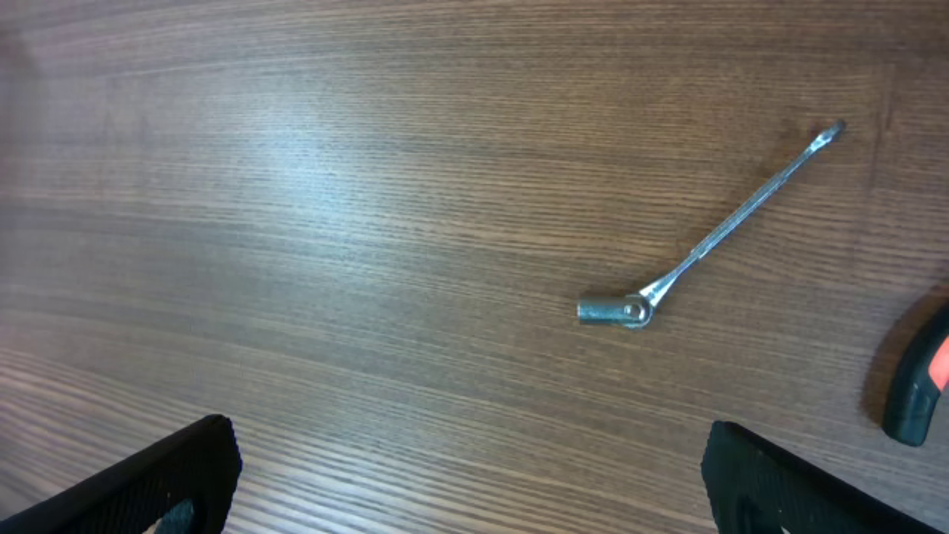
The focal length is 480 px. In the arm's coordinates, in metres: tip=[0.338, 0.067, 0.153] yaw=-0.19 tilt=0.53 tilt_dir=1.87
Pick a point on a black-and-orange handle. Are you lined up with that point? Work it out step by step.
Black-and-orange handle: pixel (920, 389)
Where the gripper would land: (554, 342)
Gap right in the picture ≈ 0.151 m
Gap up in the picture ≈ -0.011 m
Picture right, in the arm's axes = (cos(yaw), sin(yaw)) = (cos(-0.19), sin(-0.19)) = (0.982, -0.189)
Picture up, in the arm's axes = (-sin(yaw), cos(yaw)) = (0.189, 0.982)
Move = gap right * picture right + gap up * picture up = 0.151 * (0.982, -0.189) + (-0.011) * (0.189, 0.982) = (0.146, -0.039) m
Goal = tip + move = (0.338, 0.067) + (0.146, -0.039) = (0.484, 0.028) m
Distance to move = sqrt(0.146^2 + (-0.039)^2) = 0.151 m
Lined up (within 0.02 m)? 0.151 >= 0.02, so no
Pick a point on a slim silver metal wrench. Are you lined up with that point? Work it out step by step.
Slim silver metal wrench: pixel (727, 229)
Where the gripper would land: (554, 342)
Gap right in the picture ≈ 0.082 m
Gap up in the picture ≈ 0.057 m
Picture right, in the arm's axes = (cos(yaw), sin(yaw)) = (cos(-0.19), sin(-0.19)) = (0.982, -0.189)
Picture up, in the arm's axes = (-sin(yaw), cos(yaw)) = (0.189, 0.982)
Move = gap right * picture right + gap up * picture up = 0.082 * (0.982, -0.189) + 0.057 * (0.189, 0.982) = (0.091, 0.040) m
Goal = tip + move = (0.338, 0.067) + (0.091, 0.040) = (0.429, 0.107) m
Distance to move = sqrt(0.091^2 + 0.040^2) = 0.099 m
Lined up (within 0.02 m)? 0.099 >= 0.02, so no
